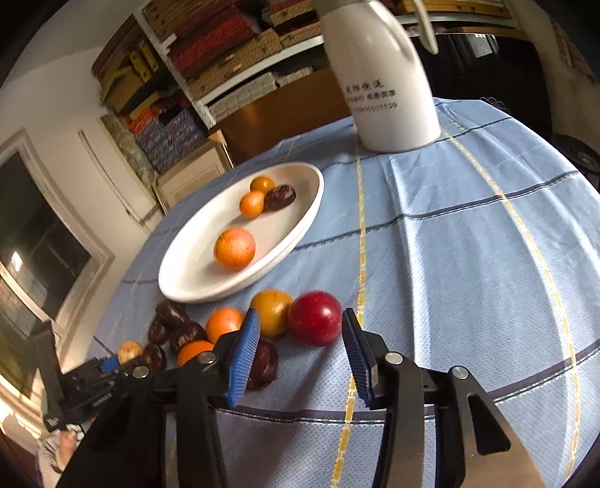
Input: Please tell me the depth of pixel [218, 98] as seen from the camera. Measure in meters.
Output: ~0.99 m
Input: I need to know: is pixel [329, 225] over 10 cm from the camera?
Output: yep
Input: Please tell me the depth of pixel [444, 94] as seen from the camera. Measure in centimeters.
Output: ~69 cm
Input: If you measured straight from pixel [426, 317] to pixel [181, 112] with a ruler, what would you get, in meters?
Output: ~1.53 m
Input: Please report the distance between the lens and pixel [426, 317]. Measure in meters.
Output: ~0.13 m
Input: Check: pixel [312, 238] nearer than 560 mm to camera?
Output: yep
